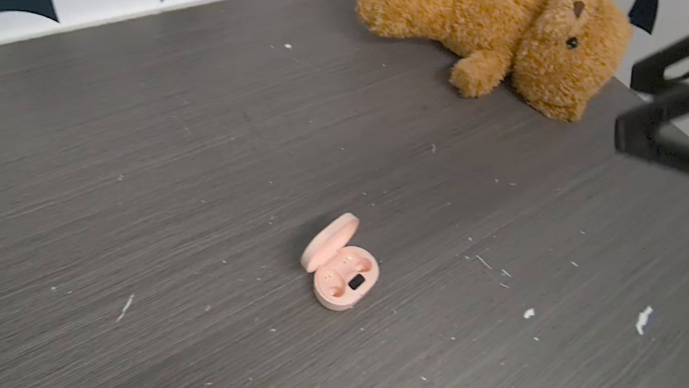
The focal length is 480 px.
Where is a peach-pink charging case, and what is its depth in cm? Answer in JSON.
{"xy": [341, 265], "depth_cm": 39.2}
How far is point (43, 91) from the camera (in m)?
0.477
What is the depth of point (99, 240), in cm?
39.3
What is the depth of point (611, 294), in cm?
44.3
